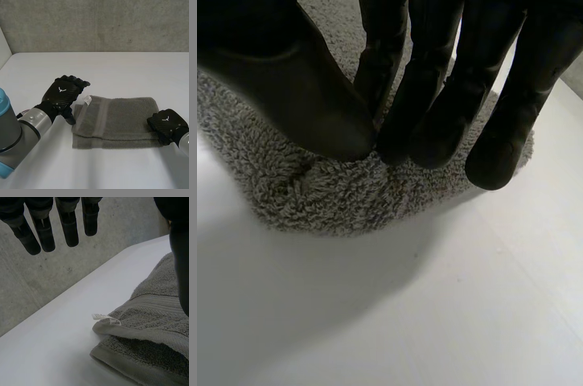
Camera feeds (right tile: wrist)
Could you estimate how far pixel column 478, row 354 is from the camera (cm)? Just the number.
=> 20.1
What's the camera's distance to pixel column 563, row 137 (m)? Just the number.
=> 0.412
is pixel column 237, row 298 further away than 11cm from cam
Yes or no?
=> Yes
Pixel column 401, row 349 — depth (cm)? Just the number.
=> 18.0
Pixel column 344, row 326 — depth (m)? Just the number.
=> 0.173
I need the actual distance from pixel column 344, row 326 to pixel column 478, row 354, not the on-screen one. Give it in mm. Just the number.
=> 90
